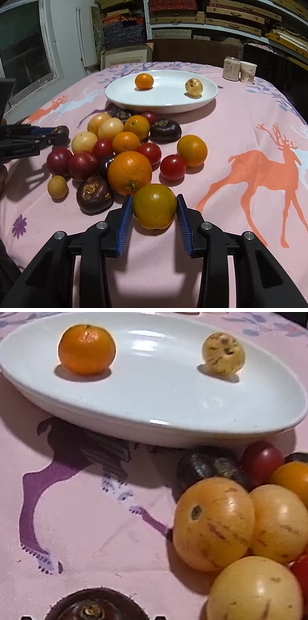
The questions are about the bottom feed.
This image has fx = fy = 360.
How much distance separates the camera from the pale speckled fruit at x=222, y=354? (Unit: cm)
31.6 cm.
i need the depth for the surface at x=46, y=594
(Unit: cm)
14.0 cm.
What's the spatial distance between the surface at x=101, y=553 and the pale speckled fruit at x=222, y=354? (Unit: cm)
22.9 cm.
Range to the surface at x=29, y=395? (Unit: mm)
211 mm.
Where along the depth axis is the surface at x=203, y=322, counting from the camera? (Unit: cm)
54.2 cm.
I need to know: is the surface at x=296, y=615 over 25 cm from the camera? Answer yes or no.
No.
